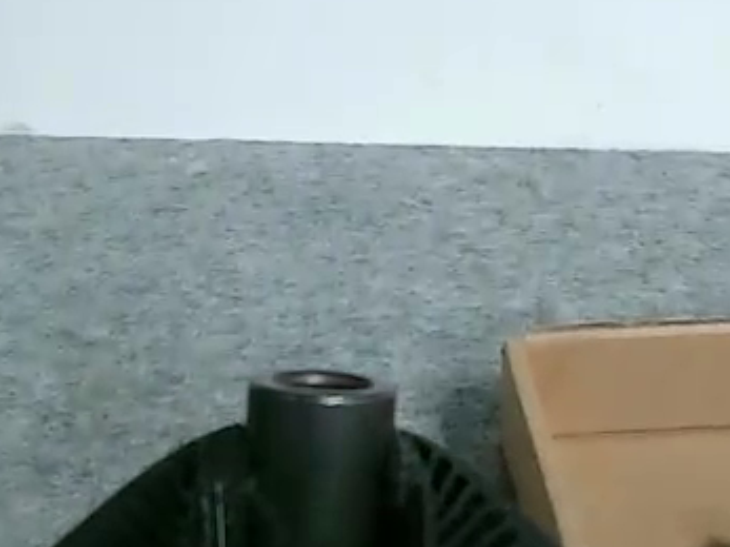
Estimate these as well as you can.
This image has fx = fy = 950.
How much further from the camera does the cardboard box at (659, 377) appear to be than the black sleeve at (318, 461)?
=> about 16.3 cm
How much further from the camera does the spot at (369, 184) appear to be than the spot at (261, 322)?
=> about 8.2 cm
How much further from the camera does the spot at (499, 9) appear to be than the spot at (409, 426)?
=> about 12.0 cm
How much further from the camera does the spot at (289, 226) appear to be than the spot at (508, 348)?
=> about 12.6 cm
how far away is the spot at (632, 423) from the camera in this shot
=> about 28.3 cm
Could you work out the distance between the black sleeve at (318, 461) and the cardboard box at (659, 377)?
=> about 18.6 cm
